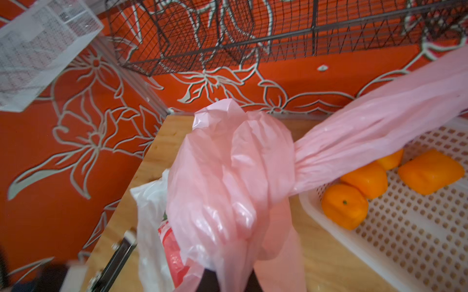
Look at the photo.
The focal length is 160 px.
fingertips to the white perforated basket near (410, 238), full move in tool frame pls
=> Right: 31.4 cm, down: 17.9 cm, forward: 12.5 cm.
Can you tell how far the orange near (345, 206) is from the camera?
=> 29.8 cm.
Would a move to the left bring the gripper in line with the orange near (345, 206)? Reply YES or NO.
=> NO.
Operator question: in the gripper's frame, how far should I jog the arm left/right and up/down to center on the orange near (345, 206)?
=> Right: 21.0 cm, down: 14.2 cm.
